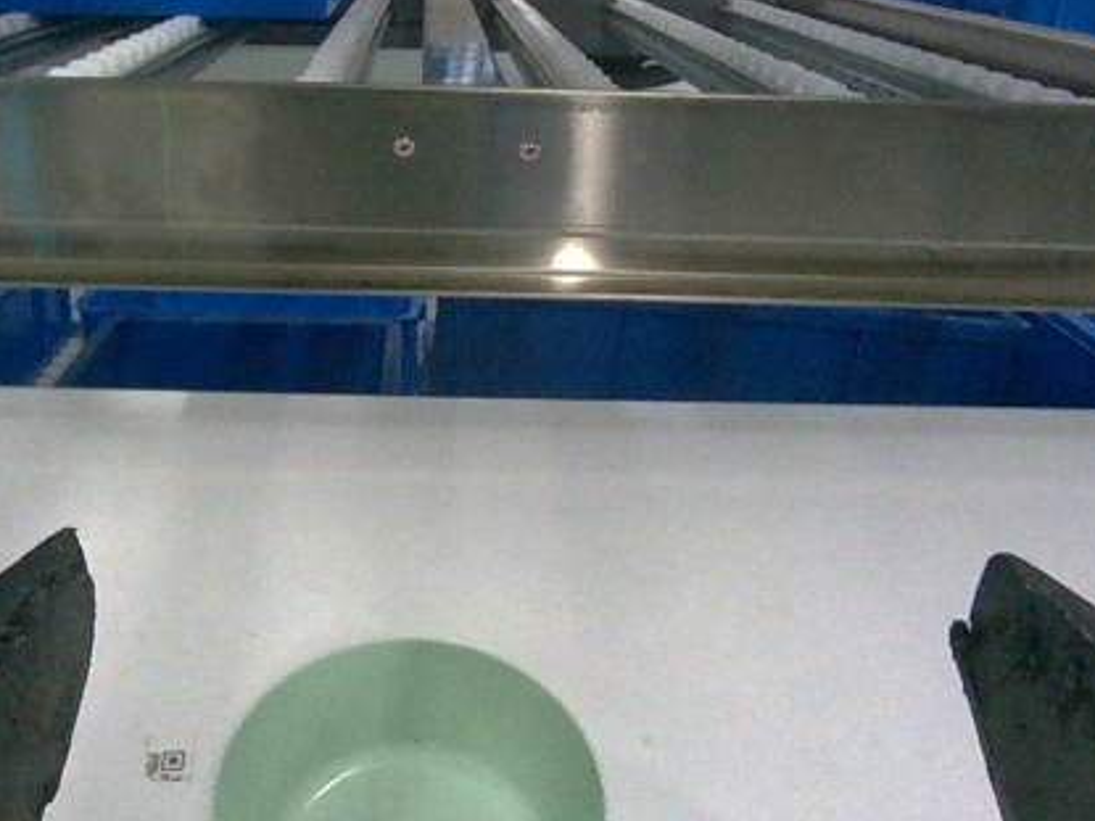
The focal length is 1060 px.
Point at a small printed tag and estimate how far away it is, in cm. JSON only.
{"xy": [170, 761], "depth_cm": 37.5}
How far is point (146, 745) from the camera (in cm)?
38.0
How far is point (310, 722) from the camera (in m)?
0.361
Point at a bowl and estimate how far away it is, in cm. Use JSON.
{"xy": [407, 801], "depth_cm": 36.2}
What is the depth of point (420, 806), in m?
0.361
